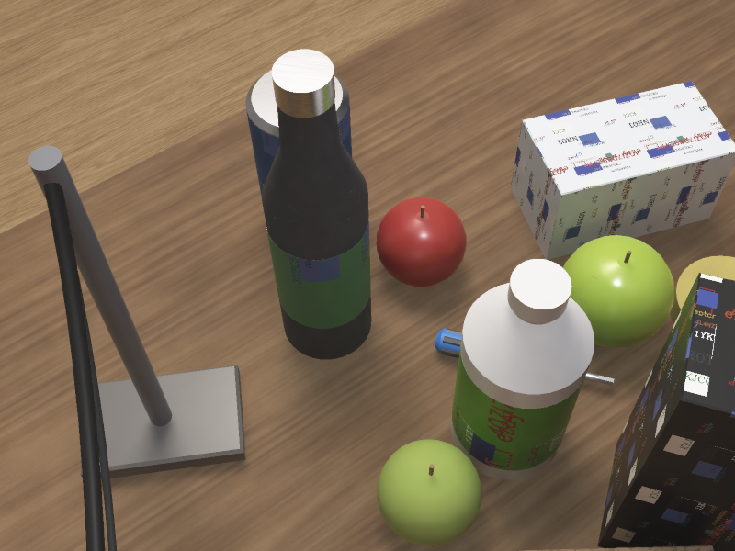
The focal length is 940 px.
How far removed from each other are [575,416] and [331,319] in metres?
0.168

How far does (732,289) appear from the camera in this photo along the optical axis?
42.8 centimetres

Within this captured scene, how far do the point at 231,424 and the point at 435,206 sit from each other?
0.642 ft

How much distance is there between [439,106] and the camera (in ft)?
2.486

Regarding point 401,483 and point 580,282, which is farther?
point 580,282

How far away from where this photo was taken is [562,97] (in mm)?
761

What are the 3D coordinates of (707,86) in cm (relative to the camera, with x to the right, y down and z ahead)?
(27.6, -15.3, 76.5)

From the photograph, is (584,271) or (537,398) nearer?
(537,398)

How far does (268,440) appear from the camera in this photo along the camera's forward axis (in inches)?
23.49

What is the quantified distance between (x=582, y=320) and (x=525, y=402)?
5.3cm

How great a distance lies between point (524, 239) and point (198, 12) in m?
1.492

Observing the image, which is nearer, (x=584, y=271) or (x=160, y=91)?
(x=584, y=271)

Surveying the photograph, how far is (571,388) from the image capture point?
19.44 inches

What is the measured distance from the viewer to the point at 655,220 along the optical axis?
0.670 metres

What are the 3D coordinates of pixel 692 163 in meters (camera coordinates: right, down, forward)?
(0.215, -0.074, 0.624)

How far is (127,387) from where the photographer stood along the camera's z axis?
60.3 centimetres

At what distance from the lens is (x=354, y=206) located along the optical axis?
516 millimetres
